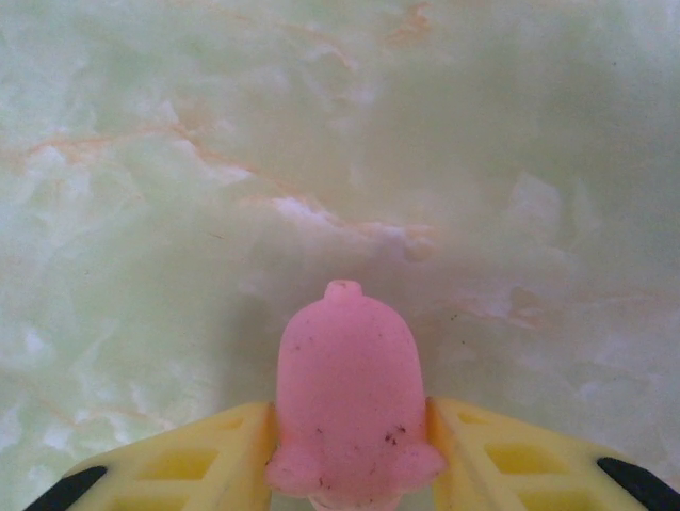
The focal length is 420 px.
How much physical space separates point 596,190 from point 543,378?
4.9 cm

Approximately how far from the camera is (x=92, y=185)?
0.350 ft

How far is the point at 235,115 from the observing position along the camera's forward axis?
108 millimetres

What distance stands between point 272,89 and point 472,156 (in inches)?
2.15

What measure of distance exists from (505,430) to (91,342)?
0.097 meters

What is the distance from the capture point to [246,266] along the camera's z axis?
0.104 metres

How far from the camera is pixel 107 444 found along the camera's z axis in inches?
3.98

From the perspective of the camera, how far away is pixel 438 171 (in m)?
0.106

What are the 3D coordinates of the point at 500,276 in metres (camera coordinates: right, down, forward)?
(0.040, 0.005, 0.103)

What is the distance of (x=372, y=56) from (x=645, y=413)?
11.3 cm

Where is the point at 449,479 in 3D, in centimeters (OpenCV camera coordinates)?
(2.0, 4.0, 7.4)

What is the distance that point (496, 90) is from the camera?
0.107 meters

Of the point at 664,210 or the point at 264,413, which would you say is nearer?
the point at 264,413

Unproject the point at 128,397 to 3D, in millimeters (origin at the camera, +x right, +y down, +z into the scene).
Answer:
(-52, 35, 102)

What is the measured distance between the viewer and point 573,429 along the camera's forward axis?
0.327 ft

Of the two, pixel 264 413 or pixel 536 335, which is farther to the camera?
pixel 536 335

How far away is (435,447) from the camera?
78mm

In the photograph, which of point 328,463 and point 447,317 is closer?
point 328,463

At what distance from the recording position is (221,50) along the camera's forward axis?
0.359 feet

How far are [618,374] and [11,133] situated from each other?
16.7cm

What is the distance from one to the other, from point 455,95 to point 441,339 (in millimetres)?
63
